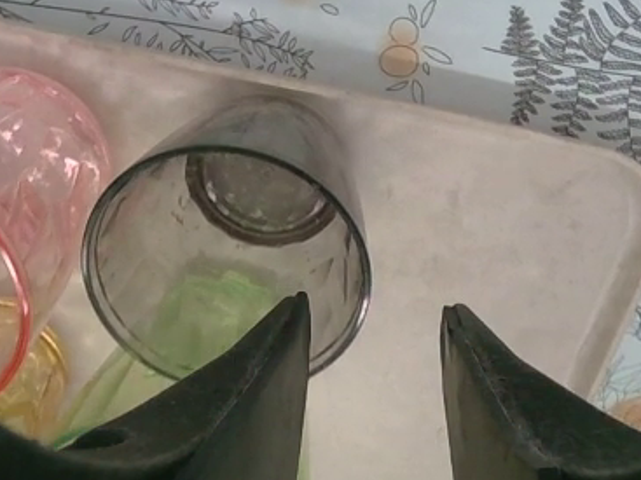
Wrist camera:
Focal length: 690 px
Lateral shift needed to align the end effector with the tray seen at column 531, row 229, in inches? 2.2 inches to the right
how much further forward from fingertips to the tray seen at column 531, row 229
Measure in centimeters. 8.3 centimeters
